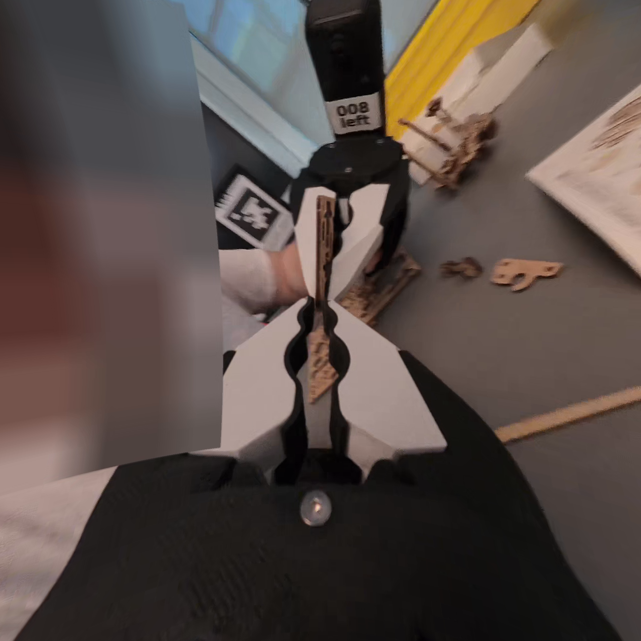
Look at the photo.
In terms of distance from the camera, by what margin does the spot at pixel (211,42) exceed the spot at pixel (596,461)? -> Approximately 2176 mm
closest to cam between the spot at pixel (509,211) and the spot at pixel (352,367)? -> The spot at pixel (352,367)
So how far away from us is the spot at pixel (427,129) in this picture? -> Approximately 483 mm
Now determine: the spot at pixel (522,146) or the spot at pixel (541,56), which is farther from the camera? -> The spot at pixel (541,56)
